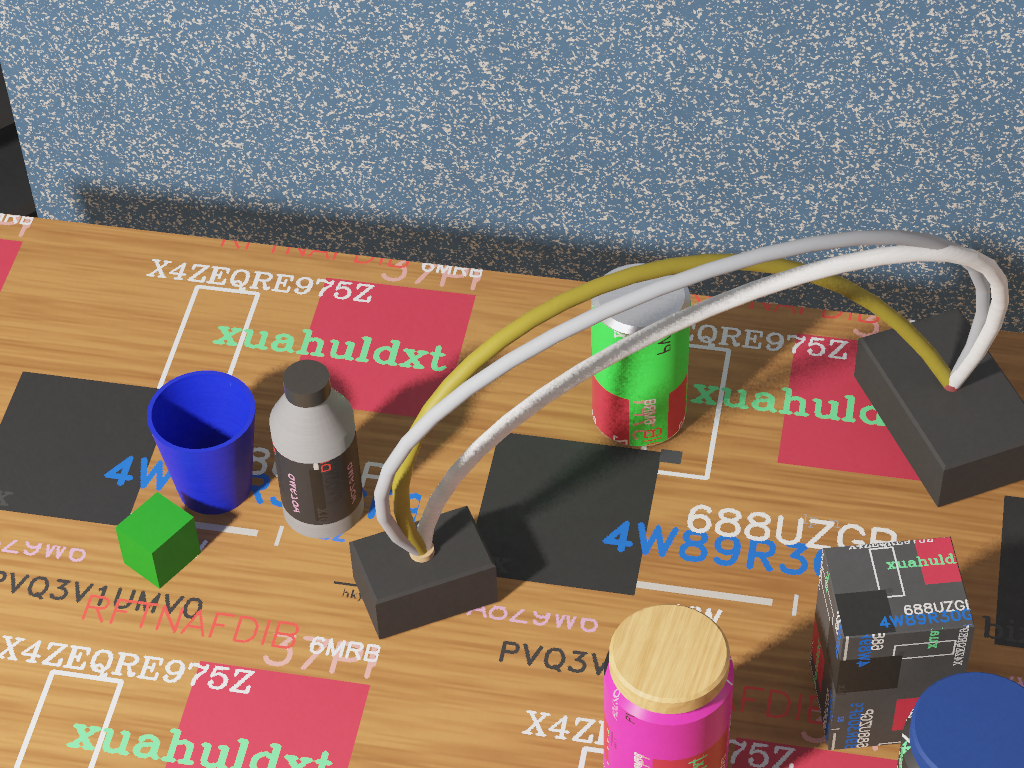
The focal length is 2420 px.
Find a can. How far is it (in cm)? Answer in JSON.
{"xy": [645, 377], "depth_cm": 162.1}
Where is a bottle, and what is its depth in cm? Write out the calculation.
Position in the image: (316, 453)
Opposite edges: (274, 454), (356, 443)
Span in pixels = sqrt((356 - 274)**2 + (454 - 443)**2) = 83 px
True span ~ 5.4 cm
Depth = focal length * true span / span in pixels = 2420 * 5.4 / 83 = 157.4 cm
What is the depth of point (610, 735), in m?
1.440
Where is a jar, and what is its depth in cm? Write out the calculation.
Position in the image: (667, 691)
Opposite edges: (604, 685), (732, 685)
Span in pixels = 732 - 604 = 128 px
True span ~ 7.4 cm
Depth = focal length * true span / span in pixels = 2420 * 7.4 / 128 = 139.9 cm
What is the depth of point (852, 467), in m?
1.663
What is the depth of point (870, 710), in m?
1.483
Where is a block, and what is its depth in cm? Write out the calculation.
Position in the image: (158, 540)
Opposite edges: (134, 512), (183, 567)
Span in pixels = sqrt((183 - 134)**2 + (567 - 512)**2) = 74 px
True span ~ 5.0 cm
Depth = focal length * true span / span in pixels = 2420 * 5.0 / 74 = 163.5 cm
